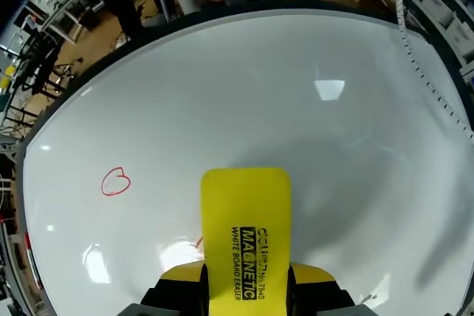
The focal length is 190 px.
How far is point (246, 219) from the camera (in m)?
0.090
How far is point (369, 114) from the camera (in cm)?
13.3
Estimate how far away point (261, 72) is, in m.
0.141
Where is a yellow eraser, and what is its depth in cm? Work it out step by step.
Pixel: (244, 201)
Opposite edges: (204, 251), (289, 251)
Apparent size = 289 − 204 = 85 px
Physical size ≈ 4.3 cm
Depth = focal length × physical size ÷ apparent size = 190 × 4.3 ÷ 85 = 9.6 cm
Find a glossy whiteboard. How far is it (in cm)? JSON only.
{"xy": [308, 92], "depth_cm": 13.7}
